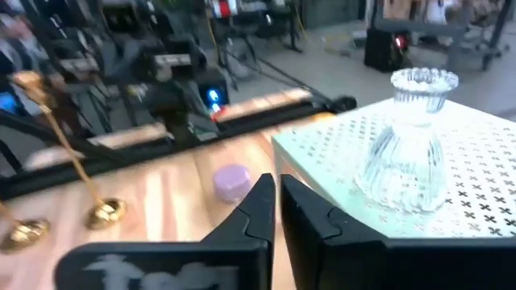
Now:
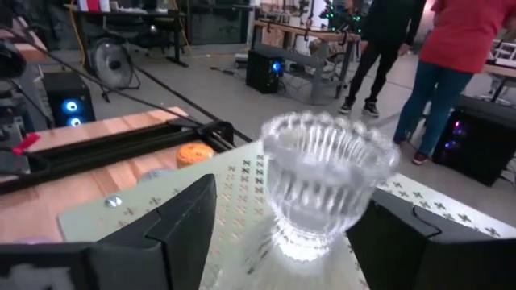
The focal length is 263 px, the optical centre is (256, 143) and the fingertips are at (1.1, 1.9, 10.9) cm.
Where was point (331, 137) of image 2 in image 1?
[426, 77]
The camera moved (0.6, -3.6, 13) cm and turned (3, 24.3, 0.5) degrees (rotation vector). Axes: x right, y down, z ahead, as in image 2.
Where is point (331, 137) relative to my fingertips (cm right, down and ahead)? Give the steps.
Same point in image 1: (426, 77)
Lens distortion: small
Corrected for the turn = (426, 77) rotated by (-3, -24.3, -0.5) degrees = (294, 100)
Shift in x = 294 − 331 = -37 px
Pixels from centre = 294 − 256 = 38 px
Depth = (focal length × move right − pixels from centre × move ahead) / shift = (263 × 0.6 − 38 × 13) / (-37) = (157.8 − 494) / (-37) = -336.2 / (-37) = 9.1 cm
Right of the camera = (x − centre x) × depth / focal length = (331 − 256) × 9.1 / 263 = 2.6 cm
Down from the camera = (y − centre y) × depth / focal length = (137 − 143) × 9.1 / 263 = -0.2 cm
Offset = (right, down, depth) − fingertips = (2.6, -0.2, 9.1) − (1.1, 1.9, 10.9) = (1.5, -2.1, -1.8) cm
Between the fingers? no
